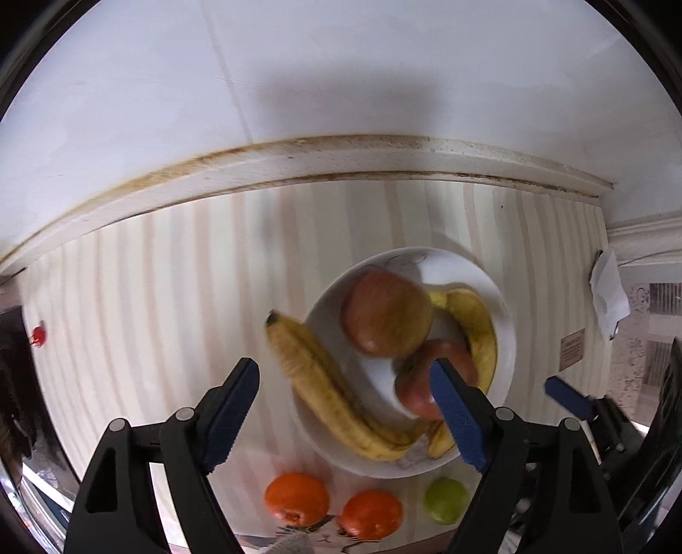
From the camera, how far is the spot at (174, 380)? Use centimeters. It's roughly 20.3 centimeters from the lens.
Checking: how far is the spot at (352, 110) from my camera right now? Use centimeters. It's 14.8 centimeters away.
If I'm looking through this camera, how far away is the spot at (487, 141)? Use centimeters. About 18.9 centimeters from the camera.
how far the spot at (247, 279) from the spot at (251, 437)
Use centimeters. 15.1 centimeters or so.
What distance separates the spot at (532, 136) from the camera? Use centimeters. 16.5 centimeters from the camera.
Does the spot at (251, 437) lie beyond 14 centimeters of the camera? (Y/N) Y
